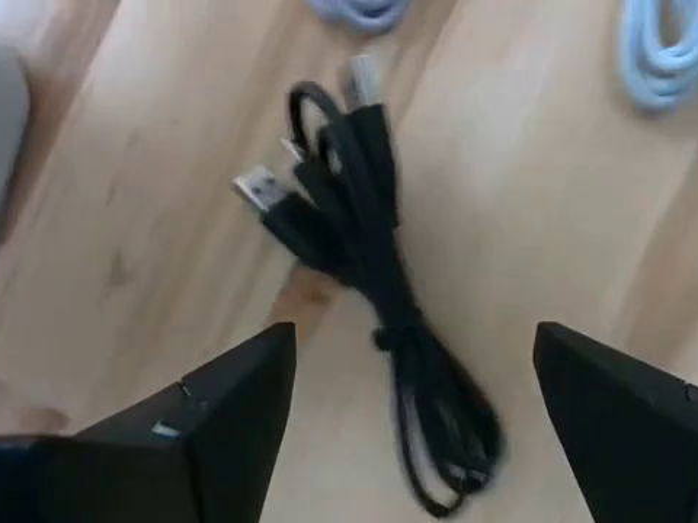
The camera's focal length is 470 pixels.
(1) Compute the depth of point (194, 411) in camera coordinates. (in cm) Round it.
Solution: ~7 cm
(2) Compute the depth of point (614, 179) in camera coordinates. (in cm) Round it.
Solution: ~14 cm
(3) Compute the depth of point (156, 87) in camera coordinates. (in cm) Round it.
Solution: ~15 cm
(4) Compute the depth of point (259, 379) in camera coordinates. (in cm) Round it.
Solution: ~8 cm
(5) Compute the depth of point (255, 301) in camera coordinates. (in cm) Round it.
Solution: ~15 cm
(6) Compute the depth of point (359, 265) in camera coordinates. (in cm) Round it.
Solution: ~13 cm
